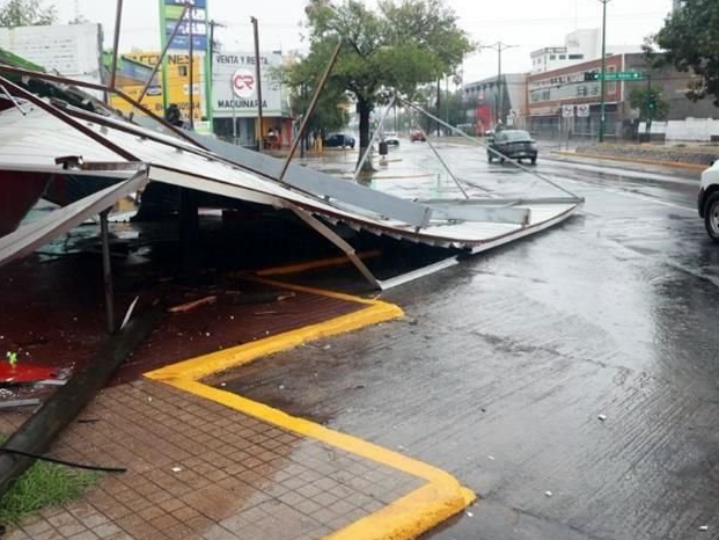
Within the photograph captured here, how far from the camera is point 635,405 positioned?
5.56m

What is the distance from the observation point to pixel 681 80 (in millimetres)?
77631

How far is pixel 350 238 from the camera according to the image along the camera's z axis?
12.3 m

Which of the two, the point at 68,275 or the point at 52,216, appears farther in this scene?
the point at 68,275

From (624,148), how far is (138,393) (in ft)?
130

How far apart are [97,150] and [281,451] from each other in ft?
13.5

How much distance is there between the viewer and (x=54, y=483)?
3.92 metres

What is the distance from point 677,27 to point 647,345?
2414 centimetres

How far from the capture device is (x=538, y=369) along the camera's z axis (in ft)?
20.7

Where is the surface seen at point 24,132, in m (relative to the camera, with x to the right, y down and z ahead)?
(-3.49, -1.43, 7.77)

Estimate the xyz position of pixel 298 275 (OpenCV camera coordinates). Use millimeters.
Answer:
(-803, 66, 9970)

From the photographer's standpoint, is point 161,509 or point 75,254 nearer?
point 161,509

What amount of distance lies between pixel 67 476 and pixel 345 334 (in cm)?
352

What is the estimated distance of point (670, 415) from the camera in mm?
5376

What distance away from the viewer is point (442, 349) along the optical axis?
22.3 ft

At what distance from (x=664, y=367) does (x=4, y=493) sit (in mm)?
5000

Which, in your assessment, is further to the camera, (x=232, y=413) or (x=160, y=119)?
(x=160, y=119)

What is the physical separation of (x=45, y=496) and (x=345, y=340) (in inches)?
141

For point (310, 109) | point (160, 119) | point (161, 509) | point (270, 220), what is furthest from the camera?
point (270, 220)

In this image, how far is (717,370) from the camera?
6347 mm

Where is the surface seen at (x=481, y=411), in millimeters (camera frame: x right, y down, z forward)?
(818, 962, 5331)

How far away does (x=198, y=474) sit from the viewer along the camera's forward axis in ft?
13.7

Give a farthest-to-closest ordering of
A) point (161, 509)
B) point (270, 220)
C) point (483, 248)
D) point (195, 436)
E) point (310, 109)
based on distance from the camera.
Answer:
1. point (270, 220)
2. point (483, 248)
3. point (310, 109)
4. point (195, 436)
5. point (161, 509)
